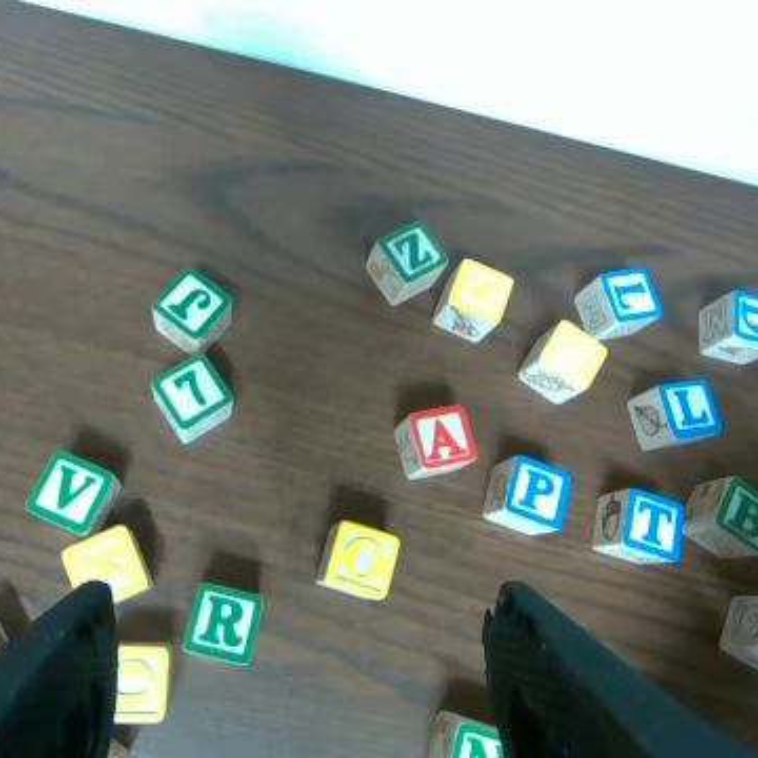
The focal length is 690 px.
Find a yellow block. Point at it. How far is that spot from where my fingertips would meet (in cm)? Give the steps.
Where the fingertips would meet: at (290, 622), depth ≈ 9.5 cm
Yellow block: at (104, 559), depth ≈ 30.3 cm
Ahead = object depth - fingertip depth = 30.3 - 9.5 = 20.8 cm
Right of the fingertips ≈ -8.5 cm
Down from the fingertips ≈ 4.6 cm
Distance = √(ahead² + right² + down²) = √(20.8² + (-8.5)² + 4.6²) = 22.9 cm
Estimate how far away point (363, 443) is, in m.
0.365
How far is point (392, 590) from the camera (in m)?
0.343
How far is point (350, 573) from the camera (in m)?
0.314
